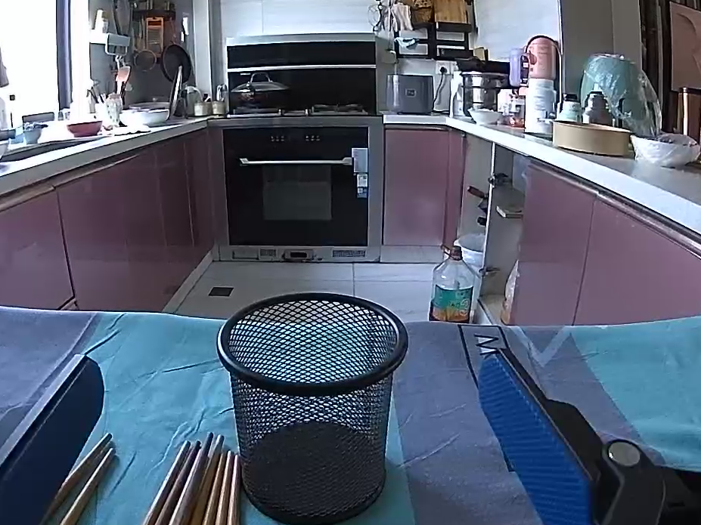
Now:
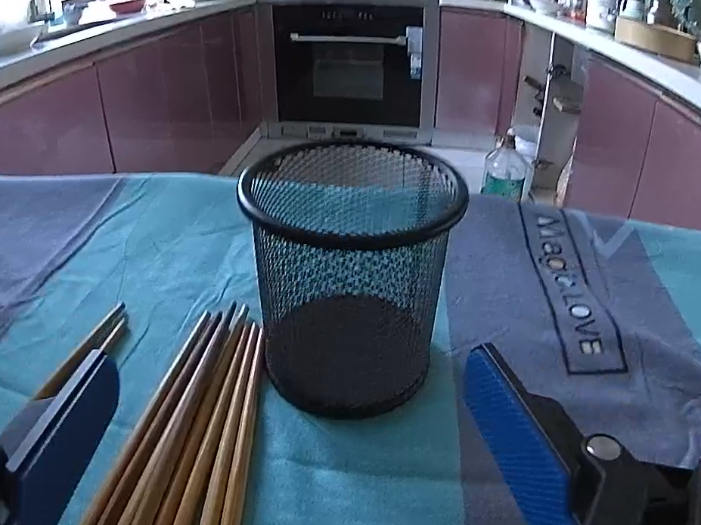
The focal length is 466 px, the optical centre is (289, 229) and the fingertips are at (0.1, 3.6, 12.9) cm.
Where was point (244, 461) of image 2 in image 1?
out of view
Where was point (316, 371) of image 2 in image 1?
[288, 488]
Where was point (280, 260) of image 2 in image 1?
[253, 402]
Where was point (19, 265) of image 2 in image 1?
[5, 392]
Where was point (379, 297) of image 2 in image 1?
[338, 425]
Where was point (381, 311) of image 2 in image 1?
[340, 434]
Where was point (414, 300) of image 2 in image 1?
[367, 425]
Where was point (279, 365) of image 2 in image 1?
[255, 485]
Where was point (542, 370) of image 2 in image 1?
[486, 470]
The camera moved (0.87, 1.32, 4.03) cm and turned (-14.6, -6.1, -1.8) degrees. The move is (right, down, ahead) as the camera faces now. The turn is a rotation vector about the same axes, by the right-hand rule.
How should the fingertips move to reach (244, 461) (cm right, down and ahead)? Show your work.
Same point in image 1: out of view, so can't triangulate
Depth by eye ≈ 17.4 cm
Right of the camera ≈ -1.9 cm
Down from the camera ≈ 9.6 cm
Offset = (right, down, depth) − fingertips = (-1.9, 9.6, 17.4) − (0.1, 3.6, 12.9) = (-2.0, 6.0, 4.5) cm
Between the fingers? no
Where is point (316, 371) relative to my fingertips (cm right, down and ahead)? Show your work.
Same point in image 1: (288, 488)
Lens distortion: too large to triangulate
Depth by eye ≈ 18.6 cm
Right of the camera ≈ 1.1 cm
Down from the camera ≈ 5.9 cm
Offset = (right, down, depth) − fingertips = (1.1, 5.9, 18.6) − (0.1, 3.6, 12.9) = (1.0, 2.3, 5.7) cm
Between the fingers? no
